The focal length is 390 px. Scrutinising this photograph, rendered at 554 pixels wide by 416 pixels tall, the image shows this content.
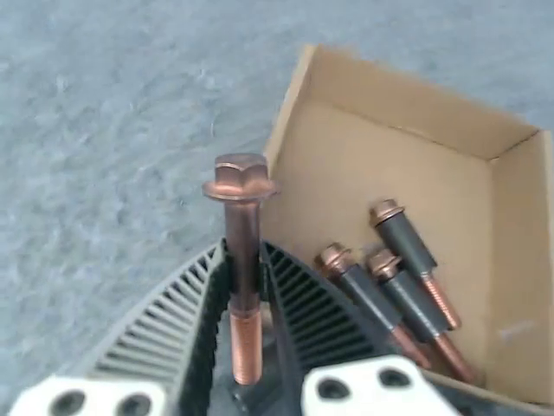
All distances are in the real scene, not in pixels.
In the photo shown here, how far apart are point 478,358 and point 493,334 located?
0.016 meters

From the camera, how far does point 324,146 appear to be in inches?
9.53

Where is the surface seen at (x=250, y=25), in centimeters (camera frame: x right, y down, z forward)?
(-1.7, -12.0, 25.4)

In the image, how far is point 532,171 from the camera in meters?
0.226

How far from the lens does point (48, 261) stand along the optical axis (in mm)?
178

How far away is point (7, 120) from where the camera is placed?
0.205 m

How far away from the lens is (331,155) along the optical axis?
24.0 centimetres

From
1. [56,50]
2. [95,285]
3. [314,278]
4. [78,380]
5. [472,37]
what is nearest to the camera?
[78,380]

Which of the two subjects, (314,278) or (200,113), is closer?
(314,278)

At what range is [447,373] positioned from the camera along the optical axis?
0.629 feet

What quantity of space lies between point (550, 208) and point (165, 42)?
0.779ft

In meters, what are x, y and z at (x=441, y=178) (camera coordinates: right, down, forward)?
(0.104, -0.020, 0.248)

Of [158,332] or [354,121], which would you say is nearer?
[158,332]

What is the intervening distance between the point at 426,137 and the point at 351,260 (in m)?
0.110

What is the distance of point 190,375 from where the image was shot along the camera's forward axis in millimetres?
80

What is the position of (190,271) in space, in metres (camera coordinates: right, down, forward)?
(-0.025, 0.017, 0.110)

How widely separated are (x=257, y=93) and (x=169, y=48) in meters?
0.060

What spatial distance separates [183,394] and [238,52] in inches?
8.48

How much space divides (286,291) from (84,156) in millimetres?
148

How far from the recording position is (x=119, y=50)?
0.232 metres

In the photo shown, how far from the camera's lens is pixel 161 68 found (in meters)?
0.231

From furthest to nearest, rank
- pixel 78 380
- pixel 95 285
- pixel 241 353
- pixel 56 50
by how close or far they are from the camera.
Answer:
pixel 56 50 → pixel 95 285 → pixel 241 353 → pixel 78 380

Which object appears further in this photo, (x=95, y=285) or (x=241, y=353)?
(x=95, y=285)
